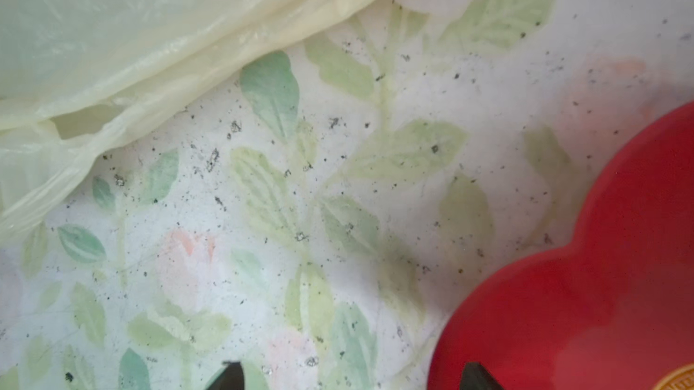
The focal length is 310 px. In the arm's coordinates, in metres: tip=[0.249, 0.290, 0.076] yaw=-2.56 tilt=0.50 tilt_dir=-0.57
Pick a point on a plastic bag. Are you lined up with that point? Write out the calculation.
Plastic bag: pixel (64, 61)
Spot straight below the gripper: (377, 307)
Gap right in the image ≈ -0.114 m
Gap up in the image ≈ 0.101 m
Image right, in the arm's axes = (cos(yaw), sin(yaw)) = (cos(-2.56), sin(-2.56)) = (-0.836, -0.549)
Image up, in the arm's axes = (-sin(yaw), cos(yaw)) = (0.549, -0.836)
Move = gap right × image right + gap up × image up = -0.114 × (-0.836, -0.549) + 0.101 × (0.549, -0.836) = (0.151, -0.022) m
Goal = tip + move = (0.249, 0.290) + (0.151, -0.022) = (0.400, 0.268) m
Distance to move = √(0.151² + (-0.022)²) = 0.153 m
Lined up (within 0.02 m)? 0.153 ≥ 0.02, so no
